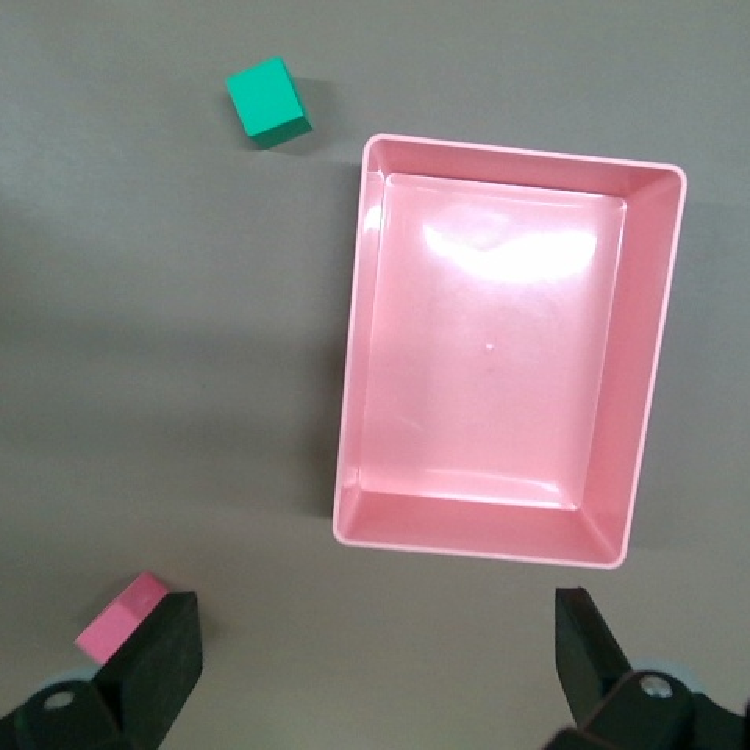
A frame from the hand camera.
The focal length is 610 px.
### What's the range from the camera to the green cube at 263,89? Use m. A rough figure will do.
0.47 m.

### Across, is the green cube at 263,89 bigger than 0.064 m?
No.

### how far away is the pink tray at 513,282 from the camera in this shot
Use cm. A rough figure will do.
55 cm.

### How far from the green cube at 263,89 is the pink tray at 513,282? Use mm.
261 mm.

